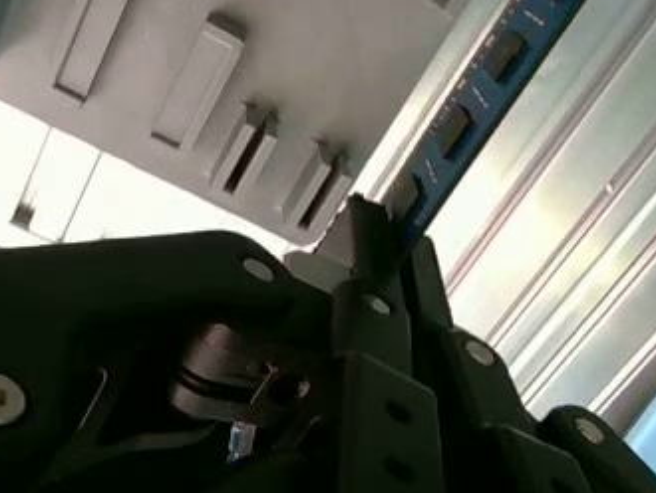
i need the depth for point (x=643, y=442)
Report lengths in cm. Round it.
Somewhere near 40 cm.
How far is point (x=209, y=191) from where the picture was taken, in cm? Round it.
Estimated at 36 cm.
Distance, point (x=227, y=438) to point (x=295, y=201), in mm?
Just about 237 mm.
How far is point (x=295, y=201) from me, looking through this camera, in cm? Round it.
34 cm from the camera.
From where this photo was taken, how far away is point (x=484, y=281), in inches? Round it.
Maybe 16 in.
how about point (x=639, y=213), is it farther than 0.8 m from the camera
Nope.
